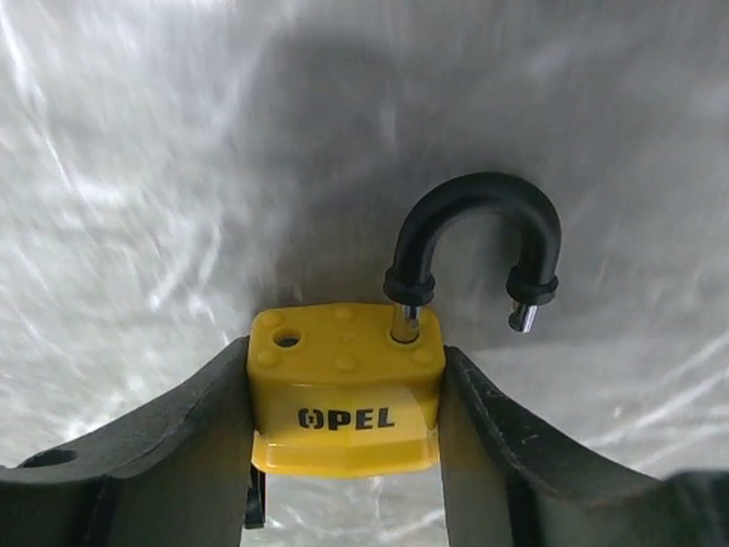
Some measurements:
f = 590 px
**Question:** Which is nearer in depth, the spot at pixel [193, 327] or the spot at pixel [264, 237]?
**Answer:** spot at pixel [264, 237]

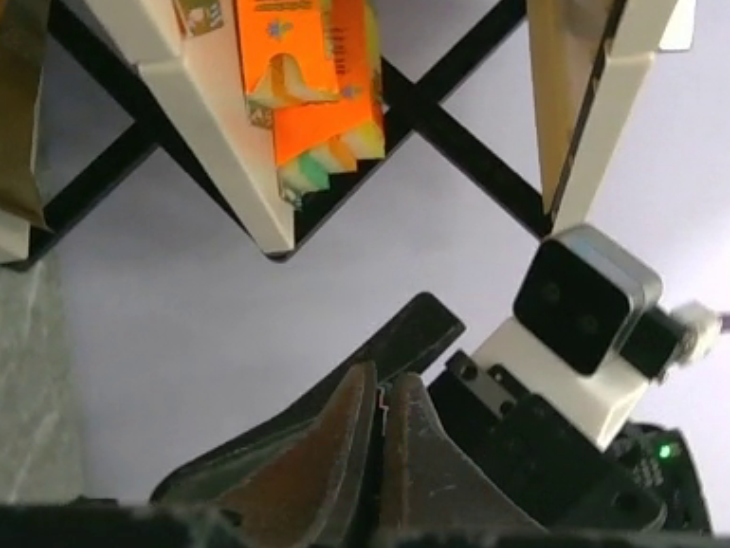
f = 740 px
**Question:** Which is nearer in depth, the spot at pixel [583, 247] or the spot at pixel [446, 38]?
**Answer:** spot at pixel [583, 247]

